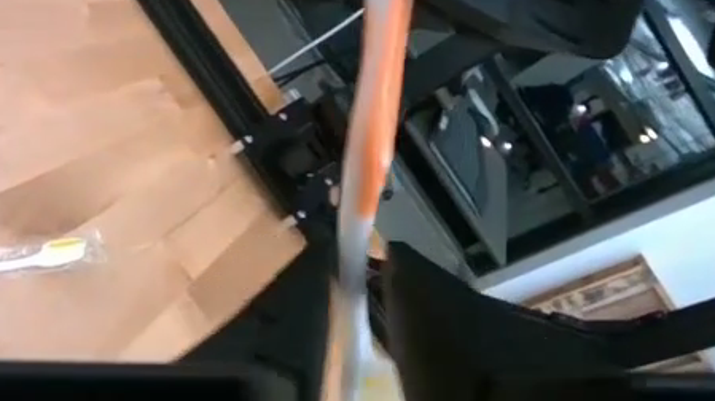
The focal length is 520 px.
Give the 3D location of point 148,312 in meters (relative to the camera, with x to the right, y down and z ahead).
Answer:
(-0.165, 0.089, 0.398)

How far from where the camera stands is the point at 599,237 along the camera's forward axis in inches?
125.39

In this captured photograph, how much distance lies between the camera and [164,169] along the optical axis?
482 millimetres

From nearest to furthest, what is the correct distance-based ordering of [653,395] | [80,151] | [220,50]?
[653,395] → [80,151] → [220,50]

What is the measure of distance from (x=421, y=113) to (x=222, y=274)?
0.691m

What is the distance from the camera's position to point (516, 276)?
3.414 m

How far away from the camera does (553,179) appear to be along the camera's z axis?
3.419 metres

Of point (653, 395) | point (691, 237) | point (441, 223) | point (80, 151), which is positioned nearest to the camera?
point (653, 395)

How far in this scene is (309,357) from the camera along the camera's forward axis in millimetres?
62

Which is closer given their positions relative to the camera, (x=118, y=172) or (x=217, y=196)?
(x=118, y=172)

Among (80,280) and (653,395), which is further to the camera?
(80,280)

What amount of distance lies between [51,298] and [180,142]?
8.94 inches

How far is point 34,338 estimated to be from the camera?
1.032 ft

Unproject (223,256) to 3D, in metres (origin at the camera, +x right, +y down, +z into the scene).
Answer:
(-0.132, 0.055, 0.499)

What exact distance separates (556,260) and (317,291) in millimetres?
3455

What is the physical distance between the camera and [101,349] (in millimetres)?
350

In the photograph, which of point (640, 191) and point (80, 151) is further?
point (640, 191)

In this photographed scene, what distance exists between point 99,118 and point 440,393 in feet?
1.484

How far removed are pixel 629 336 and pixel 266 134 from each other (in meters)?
0.459

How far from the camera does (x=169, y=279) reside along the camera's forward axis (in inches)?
16.94

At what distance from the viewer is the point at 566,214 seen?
3383 millimetres

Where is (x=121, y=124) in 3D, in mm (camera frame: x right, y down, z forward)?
(-221, -71, 460)

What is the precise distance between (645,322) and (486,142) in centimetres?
93.2
